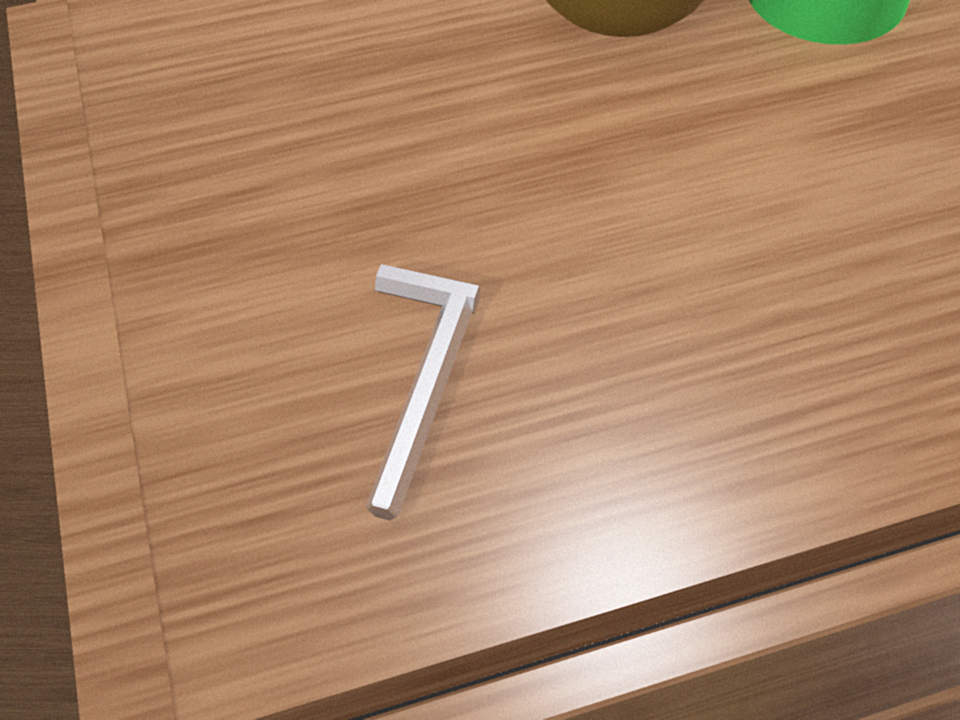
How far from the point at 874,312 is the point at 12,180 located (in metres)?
1.80

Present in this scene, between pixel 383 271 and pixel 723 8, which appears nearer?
pixel 383 271

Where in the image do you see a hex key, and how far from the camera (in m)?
(425, 379), 0.235 m

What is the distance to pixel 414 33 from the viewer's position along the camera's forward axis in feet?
1.01

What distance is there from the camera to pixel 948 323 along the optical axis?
0.818ft

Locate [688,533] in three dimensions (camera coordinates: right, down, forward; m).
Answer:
(0.042, 0.035, 0.221)

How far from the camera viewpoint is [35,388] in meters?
1.58

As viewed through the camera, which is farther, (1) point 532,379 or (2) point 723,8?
(2) point 723,8

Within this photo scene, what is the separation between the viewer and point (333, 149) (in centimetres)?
28.2

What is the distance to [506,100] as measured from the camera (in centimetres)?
29.1

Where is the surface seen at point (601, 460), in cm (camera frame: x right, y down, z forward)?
(2.6, 2.1, 23.1)

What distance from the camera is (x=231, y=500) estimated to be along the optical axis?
227 mm

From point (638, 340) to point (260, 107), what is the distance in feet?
0.40

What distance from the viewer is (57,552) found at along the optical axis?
1.44 m

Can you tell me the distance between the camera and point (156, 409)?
9.41 inches

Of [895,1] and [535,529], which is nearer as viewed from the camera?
[535,529]

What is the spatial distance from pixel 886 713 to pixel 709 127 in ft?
0.63

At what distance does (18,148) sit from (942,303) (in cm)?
186.0
